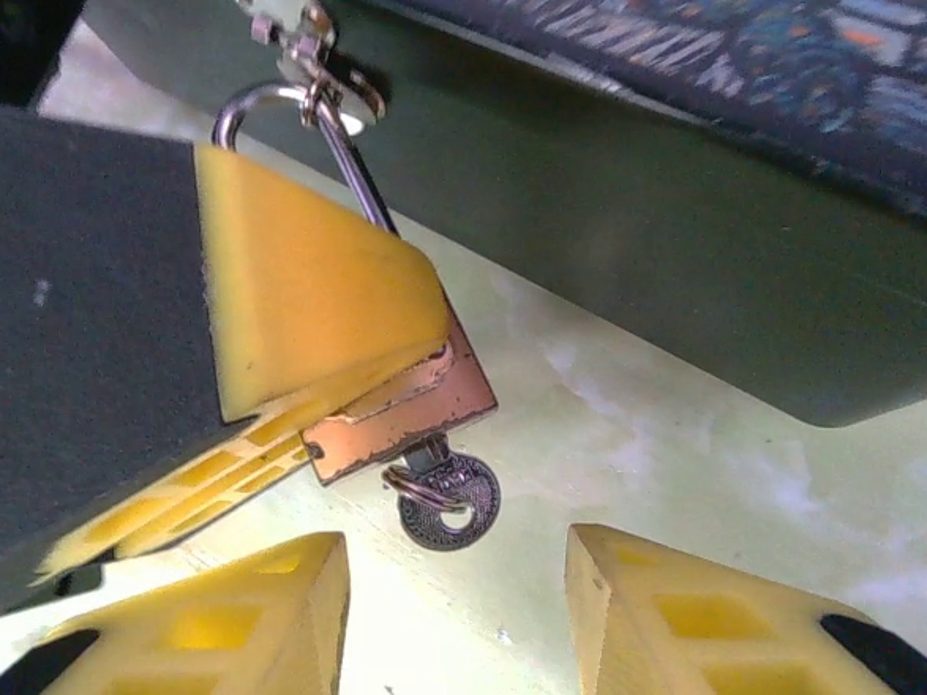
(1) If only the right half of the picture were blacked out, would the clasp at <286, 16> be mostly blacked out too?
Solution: no
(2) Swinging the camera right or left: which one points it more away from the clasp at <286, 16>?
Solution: right
